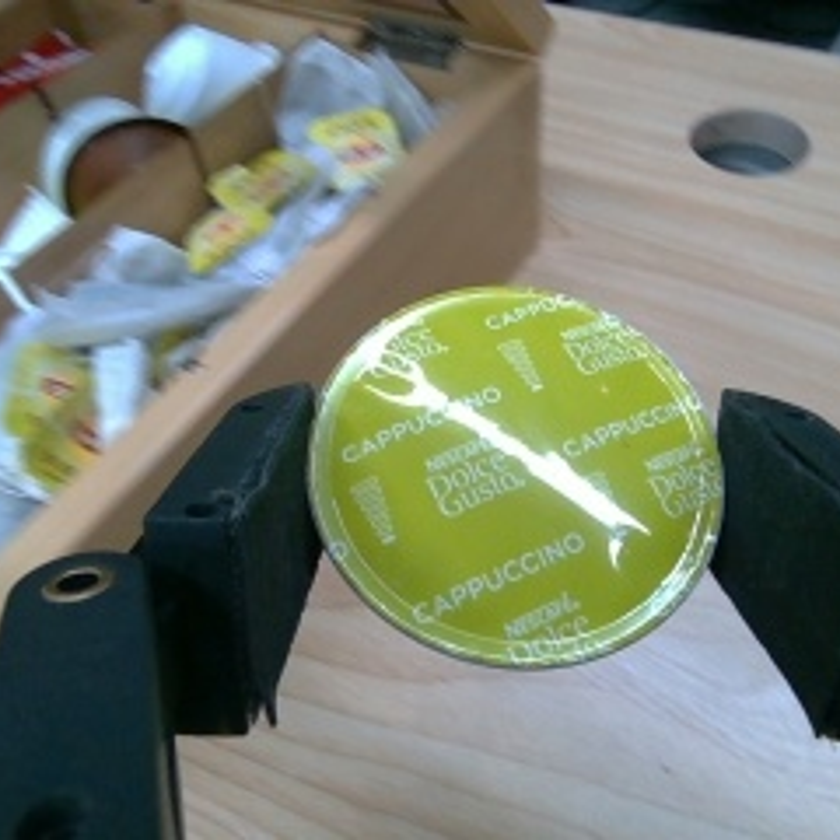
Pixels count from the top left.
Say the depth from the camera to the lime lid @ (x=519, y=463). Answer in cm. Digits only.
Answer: 8.3
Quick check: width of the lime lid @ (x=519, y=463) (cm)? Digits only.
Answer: 4.6
